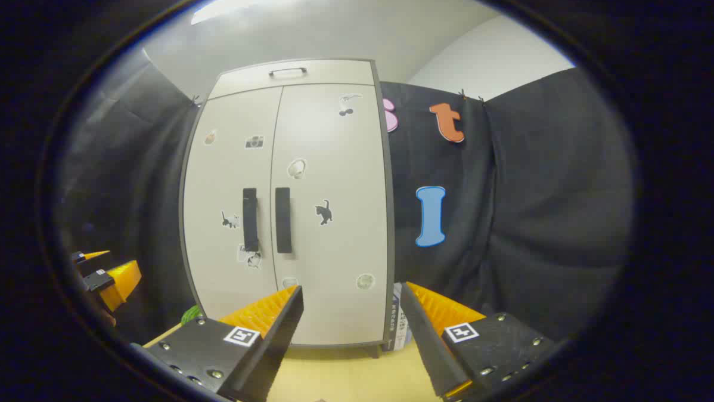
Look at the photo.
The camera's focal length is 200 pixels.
**What distance separates the beige double-door shoe cabinet at x=301, y=197 from the surface at x=199, y=178, in centimetres? Tell me briefly.**
About 28.4 cm.

**What's the depth to the beige double-door shoe cabinet at x=301, y=197, in centimetres? Tell me briefly.**
About 39.0 cm.

**Which one's further back, the surface at x=475, y=101 or the surface at x=303, y=98? Tell me briefly.**
The surface at x=475, y=101, by depth.

**How far back from the lens is the surface at x=202, y=212, in centimetres? Tell me briefly.**
Close to 35.1 cm.

**The surface at x=460, y=155 — depth, in centimetres? Answer in a sentence.**
I'd estimate 83.2 cm.

**Work out how far the surface at x=199, y=178 is from the camera's viewpoint. Use centimetres. Answer in a sentence.**
The surface at x=199, y=178 sits about 35.7 cm away.

**Which would the camera see as farther away: the surface at x=351, y=293 or the surface at x=486, y=191? Answer in a sentence.**
The surface at x=486, y=191, it's more distant.

**Estimate how far the surface at x=460, y=155 lies from the surface at x=475, y=101 in the physical scene. Use centimetres. Answer in a sentence.**
That's roughly 48.7 cm.

